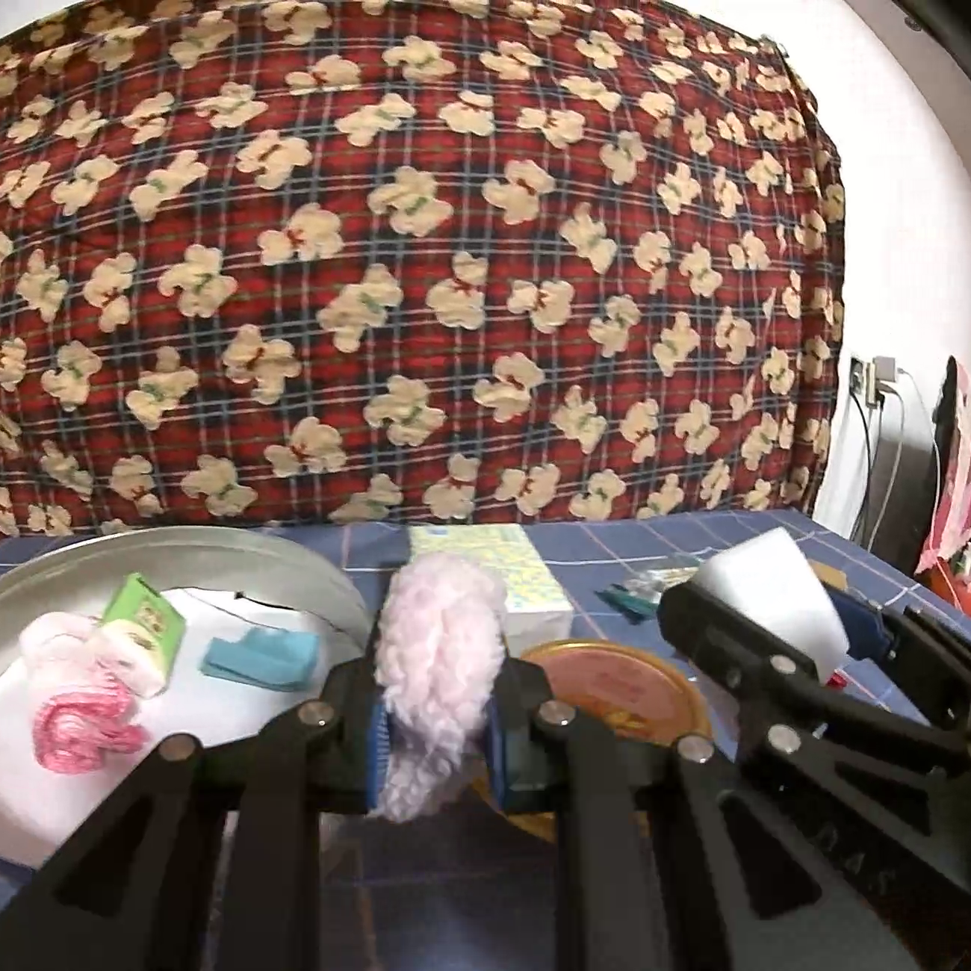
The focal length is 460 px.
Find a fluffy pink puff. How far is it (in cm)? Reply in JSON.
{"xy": [438, 658], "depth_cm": 9.0}
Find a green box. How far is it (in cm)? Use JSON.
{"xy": [143, 620], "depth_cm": 22.0}
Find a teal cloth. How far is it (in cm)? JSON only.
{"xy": [262, 654], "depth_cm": 22.3}
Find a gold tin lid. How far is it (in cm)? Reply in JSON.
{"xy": [621, 695], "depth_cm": 17.7}
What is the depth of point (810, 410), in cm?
54.1
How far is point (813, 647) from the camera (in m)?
0.102
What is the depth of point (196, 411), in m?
0.384
